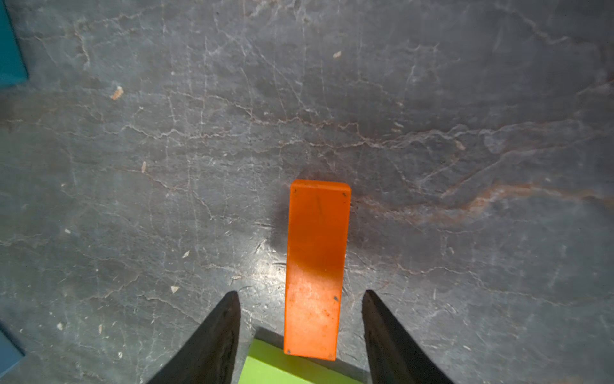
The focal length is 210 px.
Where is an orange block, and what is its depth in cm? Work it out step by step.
Position in the image: (318, 199)
Opposite edges: (286, 267), (343, 272)
Span in pixels = sqrt((343 - 286)^2 + (272 - 267)^2) = 57 px
Real span ≈ 2.8 cm
Depth = focal length * real span / span in pixels = 210 * 2.8 / 57 = 10.3 cm
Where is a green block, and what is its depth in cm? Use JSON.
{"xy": [271, 367], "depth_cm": 12.3}
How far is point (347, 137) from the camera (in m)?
0.11
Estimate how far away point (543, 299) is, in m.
0.12
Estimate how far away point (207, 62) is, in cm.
11.5
